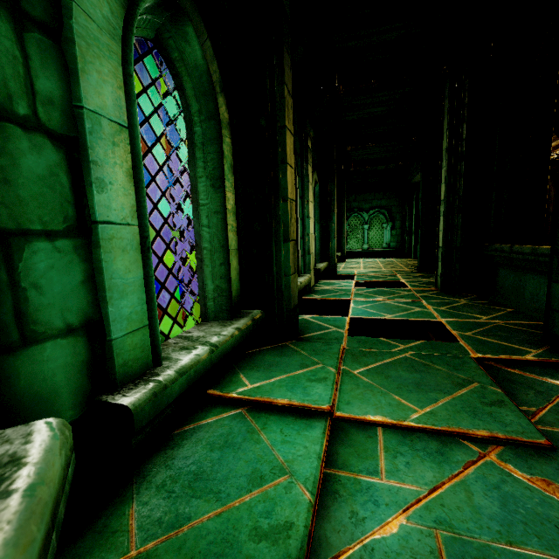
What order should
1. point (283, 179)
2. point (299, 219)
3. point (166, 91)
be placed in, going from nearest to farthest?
point (166, 91), point (283, 179), point (299, 219)

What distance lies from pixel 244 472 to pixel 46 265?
117cm

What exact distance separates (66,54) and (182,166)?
1.00 m

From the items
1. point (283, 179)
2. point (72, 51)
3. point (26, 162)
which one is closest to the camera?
point (26, 162)

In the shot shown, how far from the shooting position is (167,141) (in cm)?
210

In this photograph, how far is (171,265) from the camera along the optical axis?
1351 centimetres

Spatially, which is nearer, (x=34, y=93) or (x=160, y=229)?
(x=34, y=93)

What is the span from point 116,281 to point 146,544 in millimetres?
974

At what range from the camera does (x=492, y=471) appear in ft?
4.27

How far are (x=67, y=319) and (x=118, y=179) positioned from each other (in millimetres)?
603

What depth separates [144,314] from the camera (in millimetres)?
1337

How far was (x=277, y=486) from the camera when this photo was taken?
47.3 inches

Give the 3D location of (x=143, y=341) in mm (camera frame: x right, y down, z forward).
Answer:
(-647, 298, 1332)

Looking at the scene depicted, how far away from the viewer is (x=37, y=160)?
3.00 feet

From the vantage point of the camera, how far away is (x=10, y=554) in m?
0.44

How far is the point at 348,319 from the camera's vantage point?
362 cm

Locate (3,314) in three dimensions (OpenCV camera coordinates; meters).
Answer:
(-0.82, 0.10, 0.82)

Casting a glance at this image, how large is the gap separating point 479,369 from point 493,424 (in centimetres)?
72

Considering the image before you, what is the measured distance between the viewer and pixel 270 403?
1.78 metres

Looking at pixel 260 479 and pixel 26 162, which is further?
pixel 260 479

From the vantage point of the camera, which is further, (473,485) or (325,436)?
(325,436)

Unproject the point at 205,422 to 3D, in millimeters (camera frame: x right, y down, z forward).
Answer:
(-436, 844, 1652)

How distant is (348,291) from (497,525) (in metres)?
4.47
